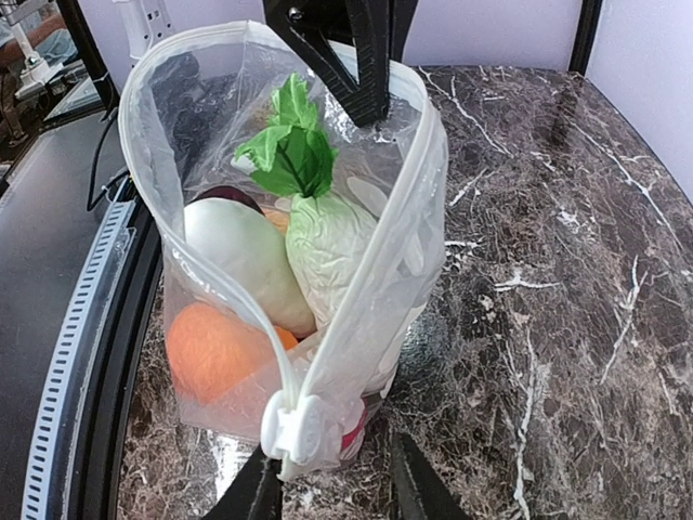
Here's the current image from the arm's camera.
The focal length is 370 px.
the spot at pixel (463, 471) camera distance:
235 millimeters.
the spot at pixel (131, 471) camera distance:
252 millimeters.
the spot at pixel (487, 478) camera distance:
229 millimeters.
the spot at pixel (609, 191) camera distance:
382 millimeters.
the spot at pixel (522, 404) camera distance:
258 millimeters.
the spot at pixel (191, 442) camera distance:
268 millimeters.
